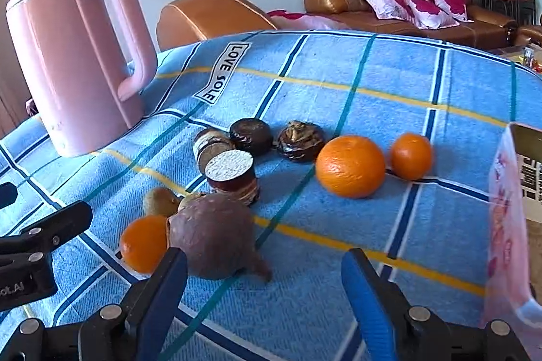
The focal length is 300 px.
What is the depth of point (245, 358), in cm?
12.5
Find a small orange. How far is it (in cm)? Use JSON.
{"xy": [143, 244], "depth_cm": 16.2}
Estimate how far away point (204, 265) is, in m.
0.142
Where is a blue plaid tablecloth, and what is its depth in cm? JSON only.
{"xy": [356, 74], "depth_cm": 27.0}
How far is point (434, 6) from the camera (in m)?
1.859
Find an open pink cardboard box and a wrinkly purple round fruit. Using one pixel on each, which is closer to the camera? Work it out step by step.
Open pink cardboard box: pixel (507, 229), depth ≈ 11.5 cm
Wrinkly purple round fruit: pixel (211, 234), depth ≈ 14.1 cm
Compare the depths: 11.5 < 14.1
Closer: open pink cardboard box
